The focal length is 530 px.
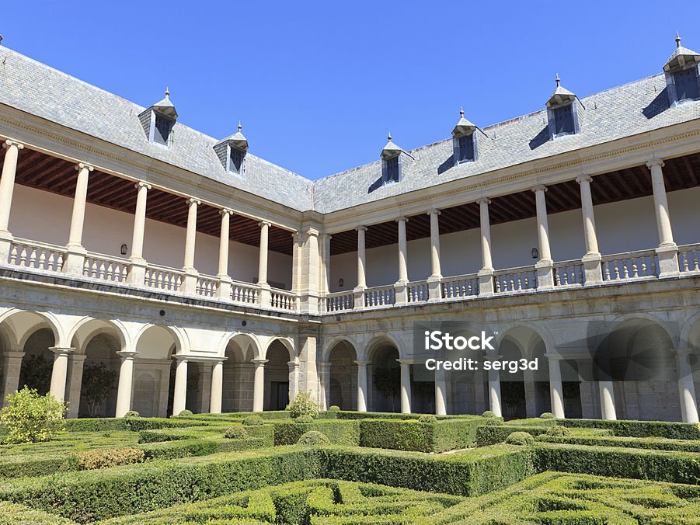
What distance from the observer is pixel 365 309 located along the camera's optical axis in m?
23.4

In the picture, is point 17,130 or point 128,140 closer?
point 17,130

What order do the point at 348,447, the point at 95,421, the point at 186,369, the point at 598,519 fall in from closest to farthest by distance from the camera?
the point at 598,519
the point at 348,447
the point at 95,421
the point at 186,369

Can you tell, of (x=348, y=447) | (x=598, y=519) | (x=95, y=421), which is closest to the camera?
(x=598, y=519)

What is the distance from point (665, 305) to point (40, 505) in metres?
17.2

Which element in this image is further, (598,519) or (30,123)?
(30,123)

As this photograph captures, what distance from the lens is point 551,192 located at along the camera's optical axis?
2175cm

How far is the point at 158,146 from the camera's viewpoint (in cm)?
2232

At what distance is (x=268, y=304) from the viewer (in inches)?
915

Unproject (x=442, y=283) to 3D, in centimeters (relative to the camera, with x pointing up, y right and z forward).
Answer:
(-85, 381, 2216)

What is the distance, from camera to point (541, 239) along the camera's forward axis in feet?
66.1

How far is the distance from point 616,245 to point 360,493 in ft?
59.1

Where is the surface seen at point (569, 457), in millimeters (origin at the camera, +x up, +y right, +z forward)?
(-3566, 4008, 9846)

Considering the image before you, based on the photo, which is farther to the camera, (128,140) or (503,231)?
(503,231)

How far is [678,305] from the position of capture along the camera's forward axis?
1664 centimetres

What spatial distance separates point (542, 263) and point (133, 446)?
14864mm

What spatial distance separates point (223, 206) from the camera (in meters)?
22.6

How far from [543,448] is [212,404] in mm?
13722

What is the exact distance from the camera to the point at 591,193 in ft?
70.9

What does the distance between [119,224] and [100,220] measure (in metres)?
0.86

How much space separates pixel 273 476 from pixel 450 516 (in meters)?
3.39

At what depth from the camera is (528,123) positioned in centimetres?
2357

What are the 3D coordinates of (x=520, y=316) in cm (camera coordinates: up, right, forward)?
(-195, 618, 1949)
